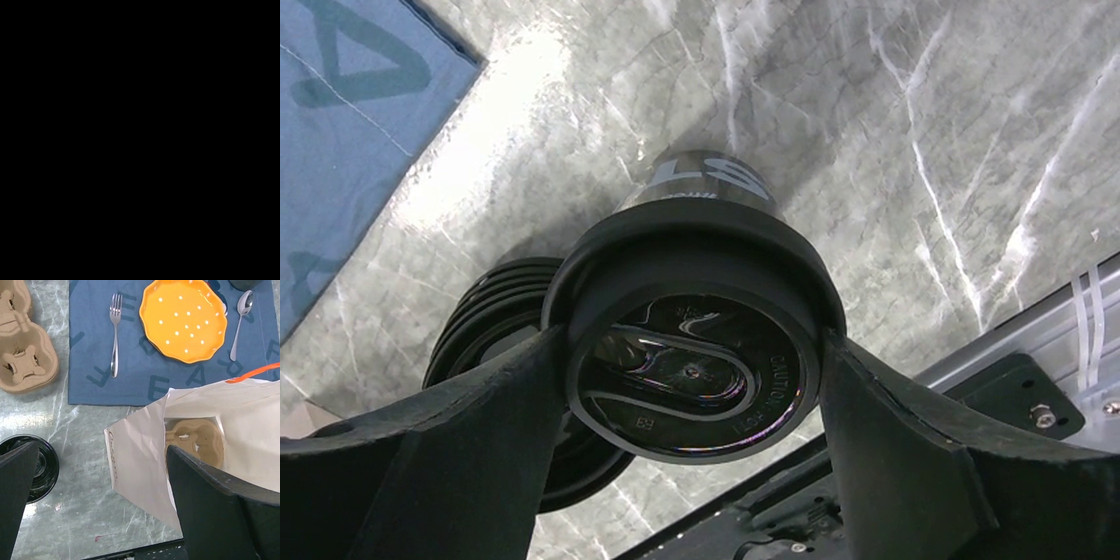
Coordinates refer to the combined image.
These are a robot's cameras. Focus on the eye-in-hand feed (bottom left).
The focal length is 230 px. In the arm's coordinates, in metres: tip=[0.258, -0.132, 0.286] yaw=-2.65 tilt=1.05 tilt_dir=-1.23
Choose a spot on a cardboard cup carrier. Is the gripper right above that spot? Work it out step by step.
Cardboard cup carrier: pixel (196, 440)
Going straight down, the gripper lands at: (70, 452)
Offset right in the picture ~ 0.245 m
Offset up in the picture ~ 0.028 m
Picture right, in the arm's axes = (cos(yaw), sin(yaw)) = (cos(-2.65), sin(-2.65)) = (-0.882, -0.472)
Picture up, in the arm's axes = (-sin(yaw), cos(yaw)) = (0.472, -0.882)
Move = offset right * picture right + offset up * picture up = 0.245 * (-0.882, -0.472) + 0.028 * (0.472, -0.882) = (-0.203, -0.140) m
Goal = tip + move = (0.258, -0.132) + (-0.203, -0.140) = (0.055, -0.272) m
Distance to move = sqrt((-0.203)**2 + (-0.140)**2) = 0.247 m
Lined up (within 0.02 m)? 0.247 >= 0.02, so no
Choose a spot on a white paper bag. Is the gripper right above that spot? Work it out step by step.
White paper bag: pixel (240, 431)
Going straight down, the gripper lands at: (70, 452)
Offset right in the picture ~ 0.274 m
Offset up in the picture ~ 0.038 m
Picture right, in the arm's axes = (cos(yaw), sin(yaw)) = (cos(-2.65), sin(-2.65)) = (-0.882, -0.472)
Picture up, in the arm's axes = (-sin(yaw), cos(yaw)) = (0.472, -0.882)
Move = offset right * picture right + offset up * picture up = 0.274 * (-0.882, -0.472) + 0.038 * (0.472, -0.882) = (-0.224, -0.163) m
Goal = tip + move = (0.258, -0.132) + (-0.224, -0.163) = (0.034, -0.295) m
Distance to move = sqrt((-0.224)**2 + (-0.163)**2) = 0.277 m
Lined up (within 0.02 m)? 0.277 >= 0.02, so no
